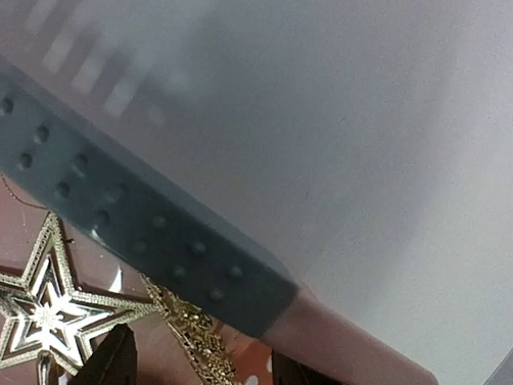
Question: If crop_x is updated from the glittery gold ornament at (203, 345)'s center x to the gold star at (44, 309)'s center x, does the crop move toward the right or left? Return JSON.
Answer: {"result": "left"}

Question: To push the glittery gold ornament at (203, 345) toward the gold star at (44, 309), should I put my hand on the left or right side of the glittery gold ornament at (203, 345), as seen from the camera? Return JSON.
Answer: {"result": "right"}

